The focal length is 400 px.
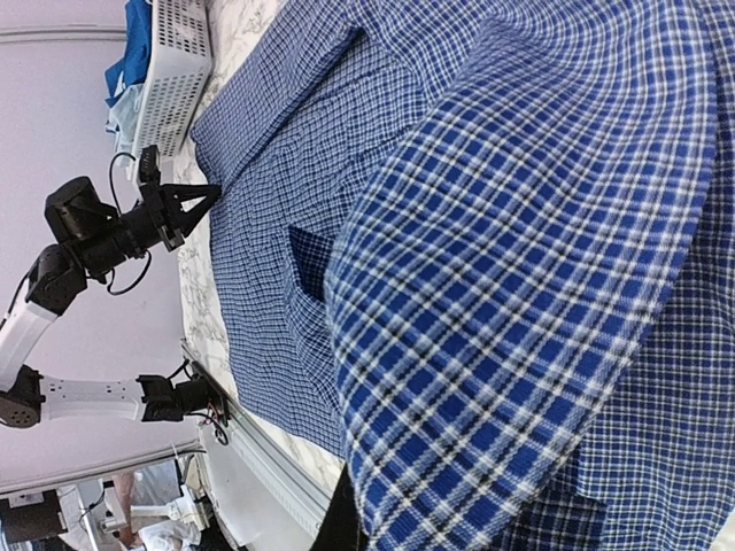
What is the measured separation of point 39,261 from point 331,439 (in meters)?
0.429

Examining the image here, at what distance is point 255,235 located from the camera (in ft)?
1.398

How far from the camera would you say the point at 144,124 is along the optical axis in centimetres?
54.6

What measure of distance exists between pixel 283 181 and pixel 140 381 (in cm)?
49.9

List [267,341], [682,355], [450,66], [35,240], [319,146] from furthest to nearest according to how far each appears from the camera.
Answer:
[35,240], [267,341], [319,146], [450,66], [682,355]

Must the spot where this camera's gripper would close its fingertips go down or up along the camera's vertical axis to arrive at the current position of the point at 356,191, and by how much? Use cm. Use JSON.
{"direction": "up", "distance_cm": 11.3}

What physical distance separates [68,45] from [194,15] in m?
0.414

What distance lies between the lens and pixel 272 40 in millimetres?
342

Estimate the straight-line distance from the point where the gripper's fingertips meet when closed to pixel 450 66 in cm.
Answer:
21.2

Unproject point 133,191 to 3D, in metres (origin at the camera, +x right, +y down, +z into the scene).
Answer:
(-0.496, -0.181, 0.769)

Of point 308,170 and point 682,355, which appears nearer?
point 682,355

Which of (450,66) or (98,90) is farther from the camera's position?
(98,90)

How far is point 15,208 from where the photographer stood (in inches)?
23.78

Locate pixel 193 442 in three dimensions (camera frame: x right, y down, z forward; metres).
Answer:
(-0.433, 0.447, 0.919)

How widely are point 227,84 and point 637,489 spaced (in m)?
0.549

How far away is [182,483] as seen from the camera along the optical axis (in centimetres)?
135.1

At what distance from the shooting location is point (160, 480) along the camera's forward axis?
133.6cm

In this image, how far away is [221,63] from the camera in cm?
50.0

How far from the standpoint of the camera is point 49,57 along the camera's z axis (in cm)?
59.9

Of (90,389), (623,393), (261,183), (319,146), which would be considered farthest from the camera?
(90,389)

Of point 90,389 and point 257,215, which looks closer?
point 257,215

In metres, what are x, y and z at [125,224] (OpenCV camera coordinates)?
(-0.292, -0.061, 0.438)

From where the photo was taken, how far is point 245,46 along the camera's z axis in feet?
1.418

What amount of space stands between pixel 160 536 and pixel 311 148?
3518 mm

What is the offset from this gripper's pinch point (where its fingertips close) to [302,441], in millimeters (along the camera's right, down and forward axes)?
(-65, 143, 333)

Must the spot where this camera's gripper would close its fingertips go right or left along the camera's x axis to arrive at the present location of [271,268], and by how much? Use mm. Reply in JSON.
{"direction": "left", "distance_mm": 92}

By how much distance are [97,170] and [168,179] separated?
0.555 ft
